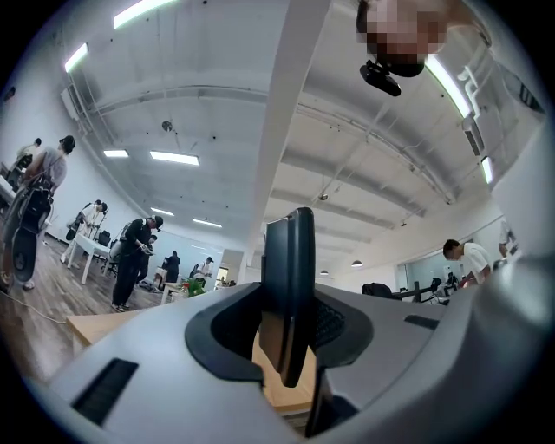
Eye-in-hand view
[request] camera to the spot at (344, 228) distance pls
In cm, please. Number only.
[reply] 559.8
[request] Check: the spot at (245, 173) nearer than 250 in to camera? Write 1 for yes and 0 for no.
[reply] 1
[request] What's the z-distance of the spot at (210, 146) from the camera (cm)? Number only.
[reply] 281.1
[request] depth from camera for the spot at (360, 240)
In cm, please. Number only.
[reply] 596.5
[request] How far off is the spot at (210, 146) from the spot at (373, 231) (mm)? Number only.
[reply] 7131
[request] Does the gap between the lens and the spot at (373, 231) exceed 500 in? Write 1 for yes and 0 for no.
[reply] 0
